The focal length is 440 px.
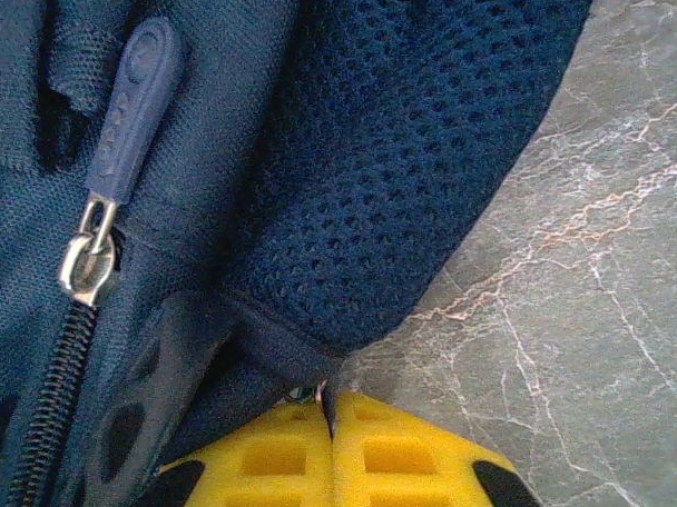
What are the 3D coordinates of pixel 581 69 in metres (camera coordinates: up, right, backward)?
(0.043, 0.057, -0.100)

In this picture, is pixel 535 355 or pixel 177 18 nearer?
pixel 177 18

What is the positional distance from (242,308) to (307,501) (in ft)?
0.10

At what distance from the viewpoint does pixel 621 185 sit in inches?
3.79

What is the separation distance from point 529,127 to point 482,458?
0.05 meters

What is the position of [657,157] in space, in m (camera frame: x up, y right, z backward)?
(0.021, 0.071, -0.095)

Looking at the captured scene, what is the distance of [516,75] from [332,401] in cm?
6.7

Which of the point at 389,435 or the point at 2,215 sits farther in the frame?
the point at 2,215

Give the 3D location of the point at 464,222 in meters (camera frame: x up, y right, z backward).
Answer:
(0.005, 0.022, -0.076)

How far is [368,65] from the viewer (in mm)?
83

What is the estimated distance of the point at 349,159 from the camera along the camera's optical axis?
3.01 inches

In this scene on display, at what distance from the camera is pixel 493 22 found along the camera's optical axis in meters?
0.07

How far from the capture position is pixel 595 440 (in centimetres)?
9.4

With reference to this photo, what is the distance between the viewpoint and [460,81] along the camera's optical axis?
0.236 feet

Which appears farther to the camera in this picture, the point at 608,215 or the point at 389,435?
the point at 608,215

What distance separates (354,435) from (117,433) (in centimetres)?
3.6

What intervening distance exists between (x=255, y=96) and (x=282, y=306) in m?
0.04

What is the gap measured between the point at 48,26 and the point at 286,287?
0.207 ft

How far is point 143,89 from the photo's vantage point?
7.2 cm

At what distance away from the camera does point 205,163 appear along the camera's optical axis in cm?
7.7

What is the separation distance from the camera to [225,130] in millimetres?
77
